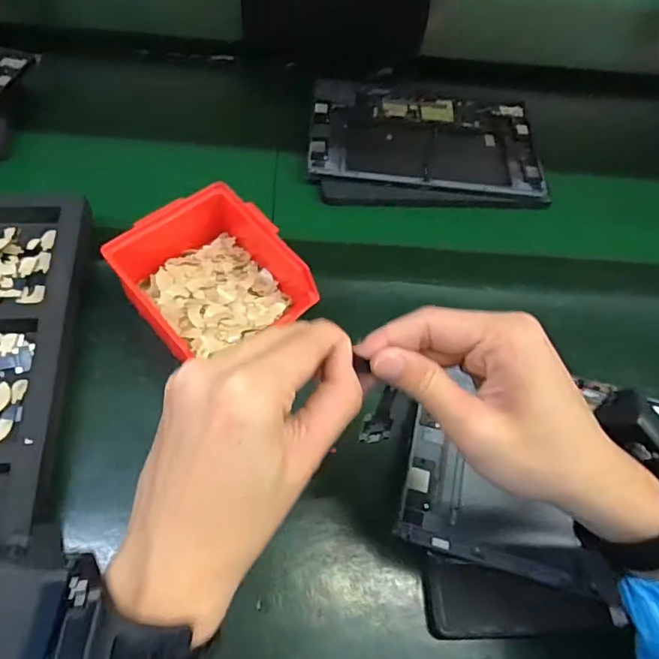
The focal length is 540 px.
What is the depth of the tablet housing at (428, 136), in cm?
62.1
